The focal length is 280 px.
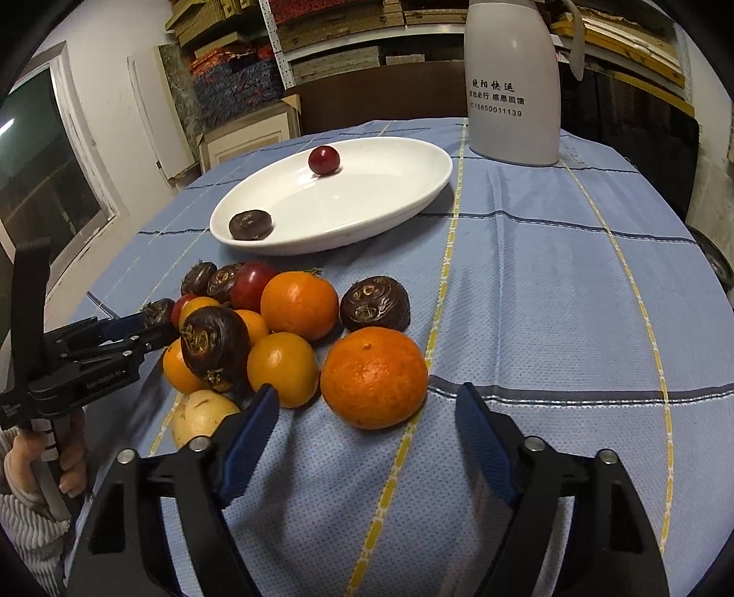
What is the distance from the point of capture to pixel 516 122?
25.6 cm

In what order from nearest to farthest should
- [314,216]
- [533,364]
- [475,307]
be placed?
[533,364]
[475,307]
[314,216]

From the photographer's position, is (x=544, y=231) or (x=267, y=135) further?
(x=267, y=135)

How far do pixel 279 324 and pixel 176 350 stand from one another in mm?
68

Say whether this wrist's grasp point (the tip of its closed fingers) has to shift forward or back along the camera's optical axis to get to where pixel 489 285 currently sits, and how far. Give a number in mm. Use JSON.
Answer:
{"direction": "forward", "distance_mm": 43}

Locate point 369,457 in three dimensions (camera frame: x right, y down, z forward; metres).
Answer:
(0.000, 0.066, 0.118)

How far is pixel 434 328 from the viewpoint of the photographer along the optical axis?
15.8 cm

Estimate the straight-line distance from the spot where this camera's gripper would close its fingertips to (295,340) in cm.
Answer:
4.4

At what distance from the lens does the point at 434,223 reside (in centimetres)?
22.9

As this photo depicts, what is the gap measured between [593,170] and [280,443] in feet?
1.524

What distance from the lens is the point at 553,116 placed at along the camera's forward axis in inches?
9.40

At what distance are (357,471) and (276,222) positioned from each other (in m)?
0.244

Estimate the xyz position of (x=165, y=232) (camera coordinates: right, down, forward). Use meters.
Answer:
(-0.350, -0.138, 0.377)

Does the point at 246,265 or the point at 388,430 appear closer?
the point at 388,430

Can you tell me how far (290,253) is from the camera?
20.0 cm

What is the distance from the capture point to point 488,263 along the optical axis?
0.186 m

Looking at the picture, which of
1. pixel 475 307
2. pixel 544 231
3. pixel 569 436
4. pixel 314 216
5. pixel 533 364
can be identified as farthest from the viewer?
pixel 314 216

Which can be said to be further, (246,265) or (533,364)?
(246,265)

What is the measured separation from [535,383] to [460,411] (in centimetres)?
5.0

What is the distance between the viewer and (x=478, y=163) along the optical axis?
30.8cm

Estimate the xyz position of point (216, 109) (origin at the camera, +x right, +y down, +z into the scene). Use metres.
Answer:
(-0.842, -1.115, 1.079)

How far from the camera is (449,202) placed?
0.821 ft

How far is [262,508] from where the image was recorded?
0.347ft

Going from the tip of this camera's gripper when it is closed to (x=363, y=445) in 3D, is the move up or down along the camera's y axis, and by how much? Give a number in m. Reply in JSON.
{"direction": "down", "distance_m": 0.026}

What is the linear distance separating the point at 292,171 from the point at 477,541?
1.370ft

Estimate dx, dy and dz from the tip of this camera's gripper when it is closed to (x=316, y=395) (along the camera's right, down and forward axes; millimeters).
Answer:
(-29, 7, 16)

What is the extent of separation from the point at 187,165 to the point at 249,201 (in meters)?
1.374
